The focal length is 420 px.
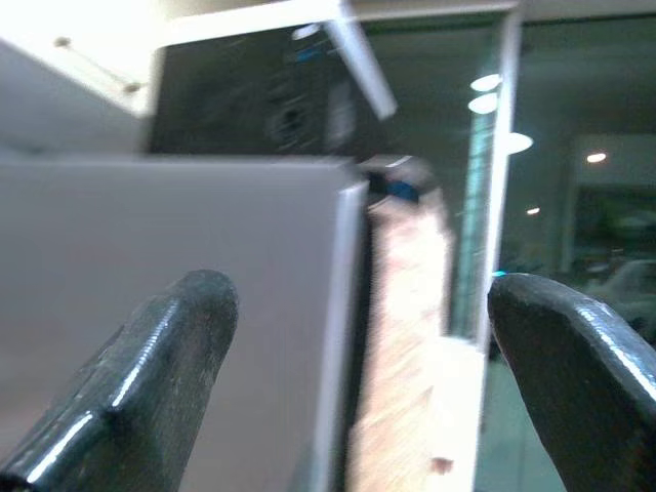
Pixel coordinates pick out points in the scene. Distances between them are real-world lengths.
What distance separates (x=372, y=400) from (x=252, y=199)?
0.426 feet

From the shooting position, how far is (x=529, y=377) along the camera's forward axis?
0.083 metres

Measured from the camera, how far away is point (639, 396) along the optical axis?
0.057 meters

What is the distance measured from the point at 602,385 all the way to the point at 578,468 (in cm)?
1.8

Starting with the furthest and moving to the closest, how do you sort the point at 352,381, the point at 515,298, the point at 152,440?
the point at 352,381 → the point at 515,298 → the point at 152,440

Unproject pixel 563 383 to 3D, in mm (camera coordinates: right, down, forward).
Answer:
(41, 24, 72)

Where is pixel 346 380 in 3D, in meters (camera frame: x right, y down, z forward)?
(0.009, 0.072, 0.223)

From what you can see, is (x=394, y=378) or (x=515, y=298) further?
(x=394, y=378)

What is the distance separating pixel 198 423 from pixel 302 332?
0.144m

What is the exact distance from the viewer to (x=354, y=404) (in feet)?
0.728

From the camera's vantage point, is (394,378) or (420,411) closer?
(394,378)

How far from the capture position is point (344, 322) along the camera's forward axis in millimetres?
224

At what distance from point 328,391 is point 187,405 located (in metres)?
0.158

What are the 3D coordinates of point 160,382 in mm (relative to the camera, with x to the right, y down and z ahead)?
(-26, 21, 64)

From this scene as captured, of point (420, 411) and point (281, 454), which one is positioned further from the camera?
point (420, 411)

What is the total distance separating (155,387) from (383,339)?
17.4cm

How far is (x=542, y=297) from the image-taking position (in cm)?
7.9

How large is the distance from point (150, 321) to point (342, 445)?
182mm

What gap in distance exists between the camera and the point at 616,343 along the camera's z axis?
6.4cm

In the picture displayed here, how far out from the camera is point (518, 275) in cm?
9.4

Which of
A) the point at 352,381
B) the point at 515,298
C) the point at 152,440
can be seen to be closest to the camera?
the point at 152,440

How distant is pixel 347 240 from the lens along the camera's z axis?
225mm

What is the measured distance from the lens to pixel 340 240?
0.225 metres
